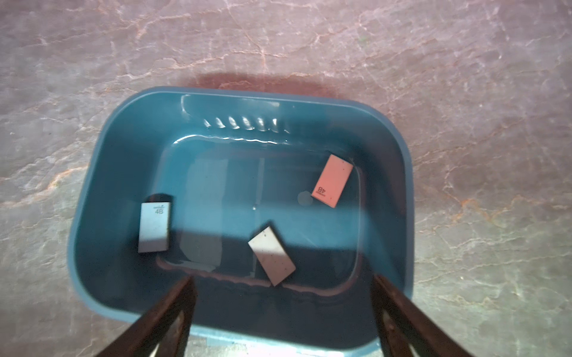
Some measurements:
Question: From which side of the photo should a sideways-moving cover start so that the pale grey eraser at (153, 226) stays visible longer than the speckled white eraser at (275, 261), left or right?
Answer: right

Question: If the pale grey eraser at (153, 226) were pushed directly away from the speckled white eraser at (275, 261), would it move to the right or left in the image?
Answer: left

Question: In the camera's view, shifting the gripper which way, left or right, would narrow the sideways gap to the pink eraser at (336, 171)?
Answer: right

